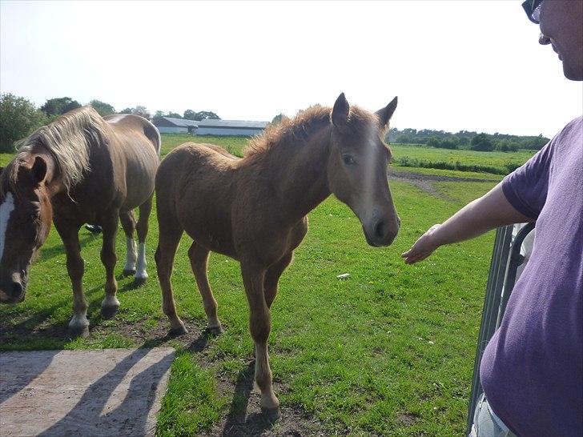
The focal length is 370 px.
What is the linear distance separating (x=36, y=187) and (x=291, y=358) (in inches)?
123

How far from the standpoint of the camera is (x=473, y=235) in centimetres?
206

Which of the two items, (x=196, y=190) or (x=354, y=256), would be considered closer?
(x=196, y=190)

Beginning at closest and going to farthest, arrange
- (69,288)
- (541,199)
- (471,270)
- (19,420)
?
1. (541,199)
2. (19,420)
3. (69,288)
4. (471,270)

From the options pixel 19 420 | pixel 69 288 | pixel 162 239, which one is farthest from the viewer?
pixel 69 288

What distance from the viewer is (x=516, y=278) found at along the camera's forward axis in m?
2.08

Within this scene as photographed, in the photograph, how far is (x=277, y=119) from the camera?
390 cm

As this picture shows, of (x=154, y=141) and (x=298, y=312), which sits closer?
(x=298, y=312)

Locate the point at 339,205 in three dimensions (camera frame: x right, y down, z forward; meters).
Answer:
(1.93, -0.53, 15.04)

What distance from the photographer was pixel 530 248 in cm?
196

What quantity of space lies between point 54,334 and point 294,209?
11.9ft

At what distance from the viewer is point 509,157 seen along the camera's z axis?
1204 inches

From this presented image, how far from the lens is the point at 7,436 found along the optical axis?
2.92m

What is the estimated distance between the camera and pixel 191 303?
5461mm

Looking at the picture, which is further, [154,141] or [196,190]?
[154,141]

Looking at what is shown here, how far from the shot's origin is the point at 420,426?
326 cm

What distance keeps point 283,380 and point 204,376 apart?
81 centimetres

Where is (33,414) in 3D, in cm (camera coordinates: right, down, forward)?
(-219, 166, 316)

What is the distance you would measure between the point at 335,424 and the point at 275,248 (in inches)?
64.2

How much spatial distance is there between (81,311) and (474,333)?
516 cm

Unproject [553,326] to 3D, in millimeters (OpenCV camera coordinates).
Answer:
(871, 360, 1236)

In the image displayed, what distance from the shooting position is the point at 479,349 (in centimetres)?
246

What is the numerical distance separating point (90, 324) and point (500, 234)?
4.89 meters
